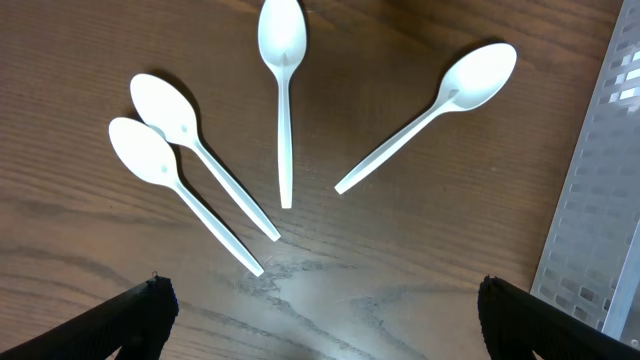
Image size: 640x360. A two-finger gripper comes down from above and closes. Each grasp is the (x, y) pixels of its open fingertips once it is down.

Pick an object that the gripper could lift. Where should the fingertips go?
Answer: [[438, 48], [512, 105]]

